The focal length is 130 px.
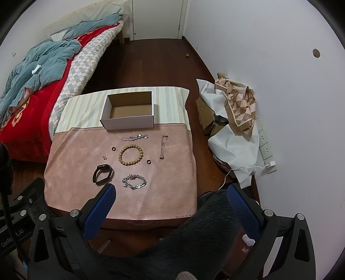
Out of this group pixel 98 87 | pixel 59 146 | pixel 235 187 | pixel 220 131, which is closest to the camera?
pixel 235 187

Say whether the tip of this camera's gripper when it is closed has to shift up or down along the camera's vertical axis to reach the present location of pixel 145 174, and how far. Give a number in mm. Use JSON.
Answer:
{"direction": "down", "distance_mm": 49}

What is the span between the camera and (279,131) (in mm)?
554

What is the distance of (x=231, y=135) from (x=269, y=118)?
0.273m

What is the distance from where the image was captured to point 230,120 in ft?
2.578

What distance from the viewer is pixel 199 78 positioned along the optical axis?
4.272 ft

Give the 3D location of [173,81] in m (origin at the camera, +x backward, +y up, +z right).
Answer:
(-1.230, 0.653, 0.020)

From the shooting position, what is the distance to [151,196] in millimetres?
371

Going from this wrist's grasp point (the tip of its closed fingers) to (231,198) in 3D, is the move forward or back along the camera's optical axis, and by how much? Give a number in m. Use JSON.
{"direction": "back", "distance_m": 0.031}

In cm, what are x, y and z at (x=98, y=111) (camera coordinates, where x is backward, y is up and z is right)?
(-47.9, 14.7, -30.5)

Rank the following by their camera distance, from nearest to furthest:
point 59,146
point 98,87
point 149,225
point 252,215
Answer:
point 252,215, point 149,225, point 59,146, point 98,87

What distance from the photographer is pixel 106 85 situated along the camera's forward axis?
1143 millimetres

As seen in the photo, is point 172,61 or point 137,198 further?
point 172,61

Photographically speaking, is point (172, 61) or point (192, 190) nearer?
point (192, 190)

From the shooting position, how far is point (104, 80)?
3.861ft

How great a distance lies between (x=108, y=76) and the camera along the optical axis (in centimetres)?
121.3

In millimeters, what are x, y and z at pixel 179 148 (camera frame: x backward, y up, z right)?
(-445, -7, 28)

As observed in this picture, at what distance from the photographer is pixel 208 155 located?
92.6 cm

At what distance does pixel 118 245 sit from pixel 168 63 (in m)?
1.843

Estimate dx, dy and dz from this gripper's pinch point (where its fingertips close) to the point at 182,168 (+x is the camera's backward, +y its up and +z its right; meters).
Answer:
(-0.287, -0.033, 0.034)

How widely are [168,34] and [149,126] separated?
90.61 inches

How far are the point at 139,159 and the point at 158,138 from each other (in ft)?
0.313

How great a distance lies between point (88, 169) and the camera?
1.251ft

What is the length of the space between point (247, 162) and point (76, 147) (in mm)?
876

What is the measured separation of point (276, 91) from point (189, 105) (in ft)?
2.400

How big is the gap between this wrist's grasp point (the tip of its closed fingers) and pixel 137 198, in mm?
282

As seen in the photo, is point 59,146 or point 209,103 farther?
point 209,103
